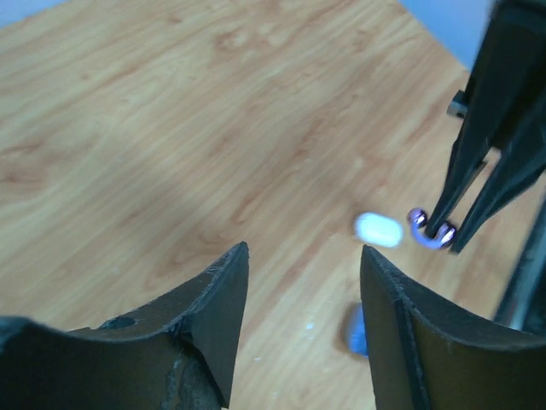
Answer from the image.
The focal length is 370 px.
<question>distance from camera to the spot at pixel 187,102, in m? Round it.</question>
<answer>0.48 m</answer>
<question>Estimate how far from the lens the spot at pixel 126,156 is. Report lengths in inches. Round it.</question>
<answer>17 in</answer>
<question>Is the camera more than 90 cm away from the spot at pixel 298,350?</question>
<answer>Nope</answer>
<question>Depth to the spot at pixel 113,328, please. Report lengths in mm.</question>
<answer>72 mm</answer>
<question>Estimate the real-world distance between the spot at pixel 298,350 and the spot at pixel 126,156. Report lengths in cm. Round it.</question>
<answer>29 cm</answer>
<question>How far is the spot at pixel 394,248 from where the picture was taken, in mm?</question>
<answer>497 mm</answer>
